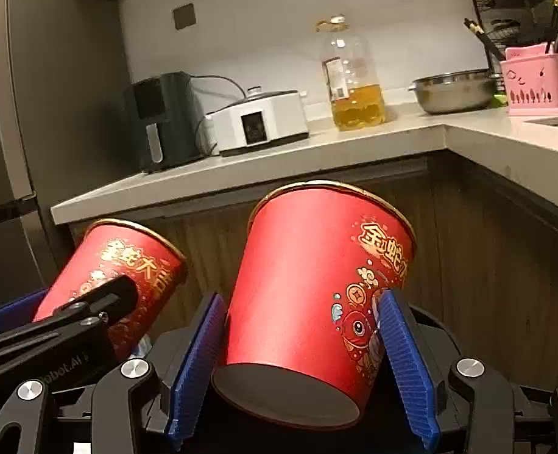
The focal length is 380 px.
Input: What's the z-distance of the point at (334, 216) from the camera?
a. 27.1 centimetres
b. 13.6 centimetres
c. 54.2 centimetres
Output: b.
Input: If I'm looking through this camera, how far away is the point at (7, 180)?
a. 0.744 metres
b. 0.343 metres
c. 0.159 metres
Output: a.
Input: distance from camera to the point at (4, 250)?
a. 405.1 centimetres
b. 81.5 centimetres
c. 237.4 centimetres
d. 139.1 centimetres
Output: b.
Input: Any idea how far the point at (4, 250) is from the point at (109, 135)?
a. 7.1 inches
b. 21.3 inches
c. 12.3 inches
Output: b.
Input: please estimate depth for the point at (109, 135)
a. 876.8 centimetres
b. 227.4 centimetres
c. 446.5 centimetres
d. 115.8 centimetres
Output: d.
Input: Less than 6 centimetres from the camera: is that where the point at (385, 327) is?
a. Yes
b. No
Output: b.
